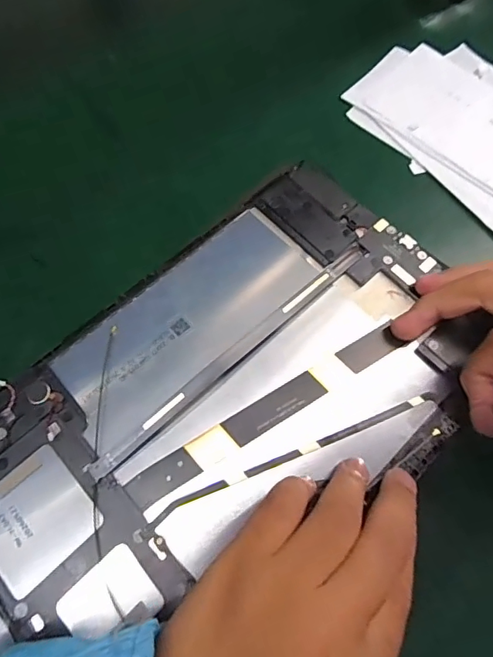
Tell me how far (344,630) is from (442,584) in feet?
0.392

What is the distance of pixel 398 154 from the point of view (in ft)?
0.969

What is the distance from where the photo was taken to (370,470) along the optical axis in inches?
7.89

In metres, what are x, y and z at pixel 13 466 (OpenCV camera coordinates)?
(-0.098, 0.057, 0.197)

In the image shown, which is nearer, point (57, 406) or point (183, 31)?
point (57, 406)

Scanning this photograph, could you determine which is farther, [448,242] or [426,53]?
[426,53]

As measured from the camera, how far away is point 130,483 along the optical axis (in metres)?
0.197

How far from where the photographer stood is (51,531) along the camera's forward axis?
0.615 feet

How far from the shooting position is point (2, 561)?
0.603 ft

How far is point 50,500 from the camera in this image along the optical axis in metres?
0.192

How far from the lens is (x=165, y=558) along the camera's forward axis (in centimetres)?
18.9

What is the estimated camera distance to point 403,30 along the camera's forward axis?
34.5cm

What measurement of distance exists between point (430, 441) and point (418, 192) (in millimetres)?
161

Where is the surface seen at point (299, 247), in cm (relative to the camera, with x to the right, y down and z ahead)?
(2.7, -4.2, 23.9)

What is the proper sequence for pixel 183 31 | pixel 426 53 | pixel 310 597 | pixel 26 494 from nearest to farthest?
pixel 310 597, pixel 26 494, pixel 426 53, pixel 183 31

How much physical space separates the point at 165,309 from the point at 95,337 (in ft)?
0.114

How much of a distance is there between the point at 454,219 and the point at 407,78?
0.106m

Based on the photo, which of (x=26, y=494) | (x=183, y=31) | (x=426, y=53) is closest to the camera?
(x=26, y=494)

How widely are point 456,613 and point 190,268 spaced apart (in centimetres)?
20.8

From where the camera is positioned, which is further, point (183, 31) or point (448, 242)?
point (183, 31)

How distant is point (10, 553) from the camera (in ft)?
0.606

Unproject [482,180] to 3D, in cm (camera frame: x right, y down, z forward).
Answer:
(14.4, -9.2, 28.6)

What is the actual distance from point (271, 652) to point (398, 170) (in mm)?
264
